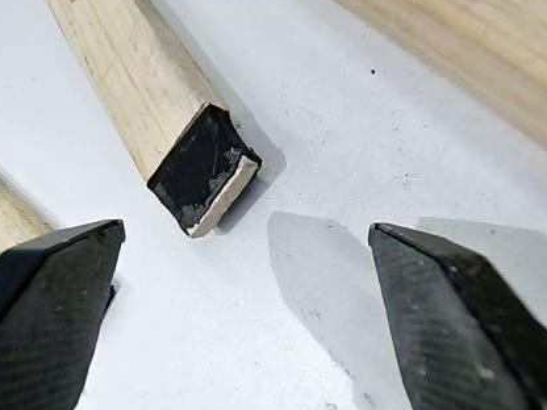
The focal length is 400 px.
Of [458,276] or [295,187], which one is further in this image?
[295,187]

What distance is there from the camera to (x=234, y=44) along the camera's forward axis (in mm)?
153

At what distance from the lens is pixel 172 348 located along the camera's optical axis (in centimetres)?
14.2

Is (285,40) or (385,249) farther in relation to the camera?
(285,40)

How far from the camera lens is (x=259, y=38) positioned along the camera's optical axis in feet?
0.488

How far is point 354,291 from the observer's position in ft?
0.395

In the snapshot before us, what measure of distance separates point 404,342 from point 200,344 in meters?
0.079

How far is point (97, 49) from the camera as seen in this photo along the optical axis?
0.516ft

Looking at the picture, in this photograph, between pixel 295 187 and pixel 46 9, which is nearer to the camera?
pixel 295 187

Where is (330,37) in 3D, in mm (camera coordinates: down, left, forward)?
(-56, -19, 137)

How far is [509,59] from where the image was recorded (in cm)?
8.8

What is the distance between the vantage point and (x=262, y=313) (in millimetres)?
131

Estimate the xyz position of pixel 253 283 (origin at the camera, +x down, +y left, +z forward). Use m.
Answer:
(0.027, 0.007, 0.134)

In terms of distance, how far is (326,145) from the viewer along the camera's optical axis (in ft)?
0.433

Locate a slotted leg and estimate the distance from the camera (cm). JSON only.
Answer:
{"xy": [117, 42], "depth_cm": 15.2}

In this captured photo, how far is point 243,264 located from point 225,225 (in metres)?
0.016

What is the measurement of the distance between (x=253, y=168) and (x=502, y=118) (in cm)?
7.1
